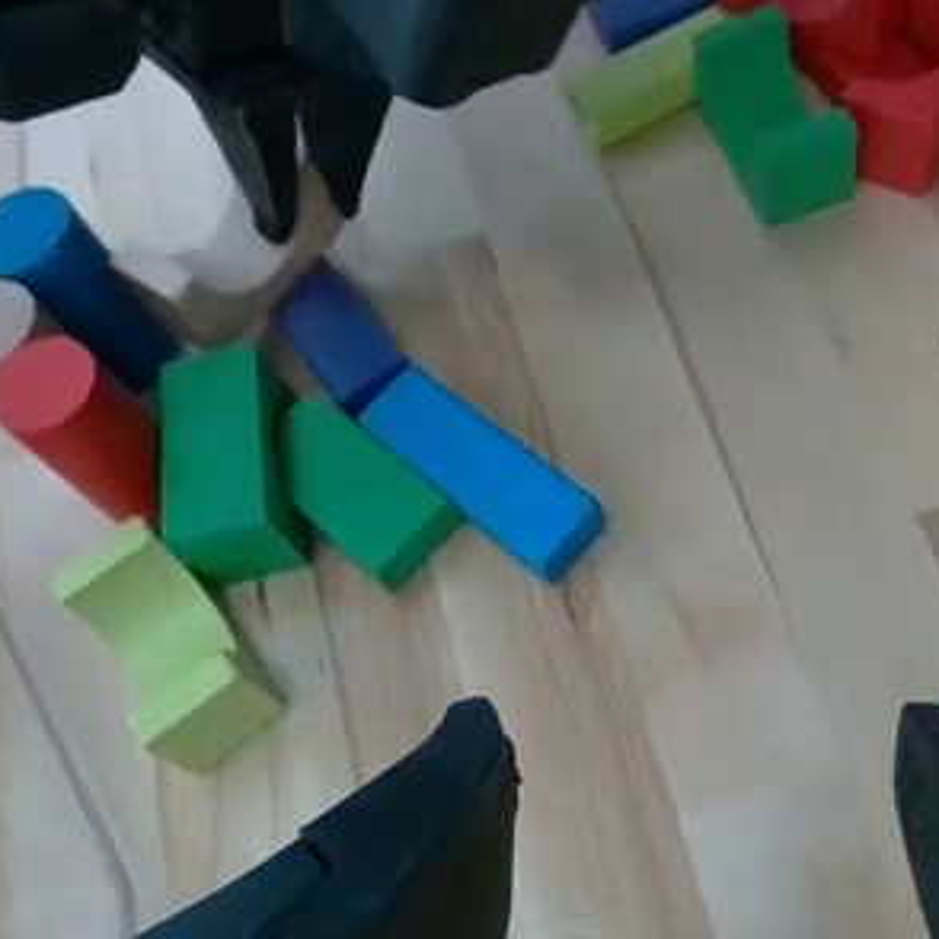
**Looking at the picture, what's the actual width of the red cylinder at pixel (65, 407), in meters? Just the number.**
0.027

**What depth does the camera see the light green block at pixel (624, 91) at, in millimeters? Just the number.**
341

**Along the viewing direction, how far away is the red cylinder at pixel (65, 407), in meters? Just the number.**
0.260

